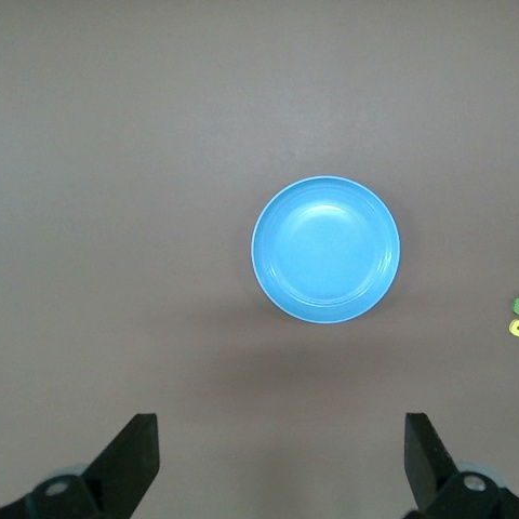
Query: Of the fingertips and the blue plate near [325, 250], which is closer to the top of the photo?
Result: the blue plate near [325, 250]
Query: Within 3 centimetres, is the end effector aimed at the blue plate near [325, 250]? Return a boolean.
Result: false
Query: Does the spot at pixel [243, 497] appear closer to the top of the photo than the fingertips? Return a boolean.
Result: false
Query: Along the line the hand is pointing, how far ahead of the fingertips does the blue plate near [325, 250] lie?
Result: 41.9 centimetres
